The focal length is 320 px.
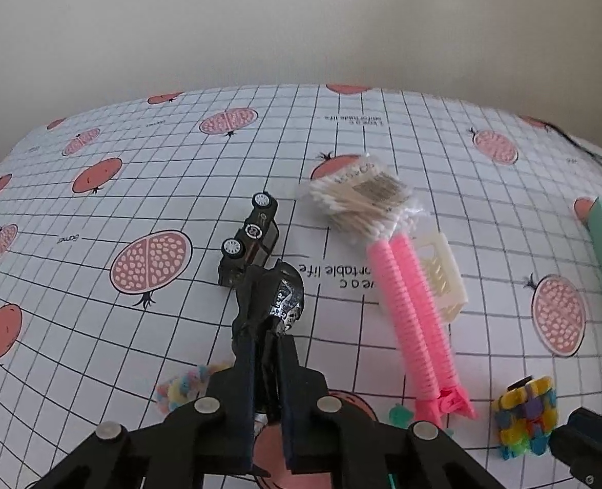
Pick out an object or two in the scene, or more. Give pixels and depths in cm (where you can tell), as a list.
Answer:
- pastel ring (181,385)
- black toy car (250,239): 19.5 cm
- pink hair clip (416,316): 14.2 cm

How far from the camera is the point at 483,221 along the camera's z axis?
0.235 m

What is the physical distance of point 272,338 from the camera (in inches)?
4.98

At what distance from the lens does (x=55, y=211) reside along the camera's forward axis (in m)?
0.282

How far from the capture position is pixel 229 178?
282 millimetres

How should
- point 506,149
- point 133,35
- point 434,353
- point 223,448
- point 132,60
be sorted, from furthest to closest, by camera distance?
1. point 132,60
2. point 133,35
3. point 506,149
4. point 434,353
5. point 223,448

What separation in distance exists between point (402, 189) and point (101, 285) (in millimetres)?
241

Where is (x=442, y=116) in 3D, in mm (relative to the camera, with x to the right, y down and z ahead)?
(184, -163, 349)

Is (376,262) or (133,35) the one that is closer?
(376,262)

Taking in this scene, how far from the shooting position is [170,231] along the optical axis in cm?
24.5

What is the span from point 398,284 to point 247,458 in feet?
0.346

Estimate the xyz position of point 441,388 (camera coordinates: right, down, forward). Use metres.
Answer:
(0.071, 0.068, 0.132)

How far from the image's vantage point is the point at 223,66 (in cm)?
47.7

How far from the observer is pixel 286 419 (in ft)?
0.250

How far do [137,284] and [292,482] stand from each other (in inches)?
6.83

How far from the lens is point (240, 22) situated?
0.414m

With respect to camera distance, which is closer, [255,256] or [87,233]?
[255,256]

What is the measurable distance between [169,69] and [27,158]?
0.319 metres
